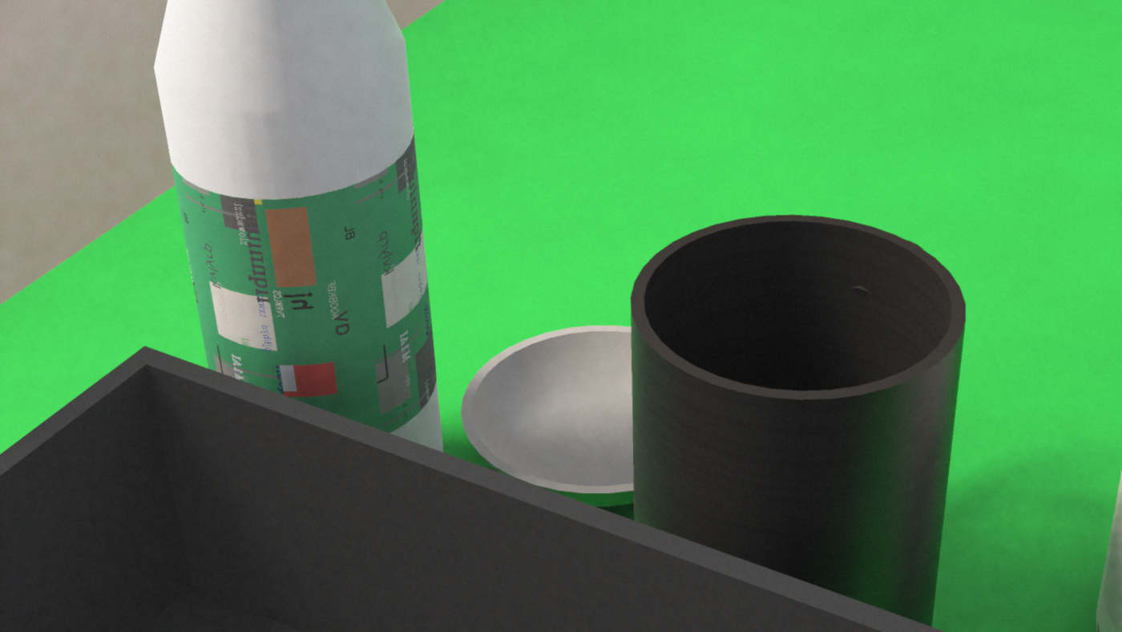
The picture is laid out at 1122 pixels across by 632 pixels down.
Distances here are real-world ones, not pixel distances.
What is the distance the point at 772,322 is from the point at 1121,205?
0.233 m

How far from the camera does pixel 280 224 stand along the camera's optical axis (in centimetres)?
41.7

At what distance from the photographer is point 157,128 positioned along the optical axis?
0.956m

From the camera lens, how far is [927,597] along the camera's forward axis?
0.419 metres

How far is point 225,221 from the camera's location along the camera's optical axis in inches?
16.55

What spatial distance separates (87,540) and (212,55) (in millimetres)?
122

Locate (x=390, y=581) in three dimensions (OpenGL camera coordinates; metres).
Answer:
(-0.041, -0.063, -0.422)

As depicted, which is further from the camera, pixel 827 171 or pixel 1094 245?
pixel 827 171

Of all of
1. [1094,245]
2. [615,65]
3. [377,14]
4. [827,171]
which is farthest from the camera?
[615,65]

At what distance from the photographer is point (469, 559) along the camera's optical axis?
0.402 m

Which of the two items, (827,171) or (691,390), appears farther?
(827,171)

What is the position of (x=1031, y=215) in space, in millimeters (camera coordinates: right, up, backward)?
(164, 35, -615)

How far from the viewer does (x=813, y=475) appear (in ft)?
1.232

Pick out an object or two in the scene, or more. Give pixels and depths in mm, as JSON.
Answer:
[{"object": "mug", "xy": [800, 452], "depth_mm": 372}]

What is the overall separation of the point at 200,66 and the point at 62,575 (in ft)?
0.413

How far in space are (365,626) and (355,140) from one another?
4.73 inches

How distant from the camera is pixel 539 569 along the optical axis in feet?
1.282

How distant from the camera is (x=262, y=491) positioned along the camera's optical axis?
0.431m
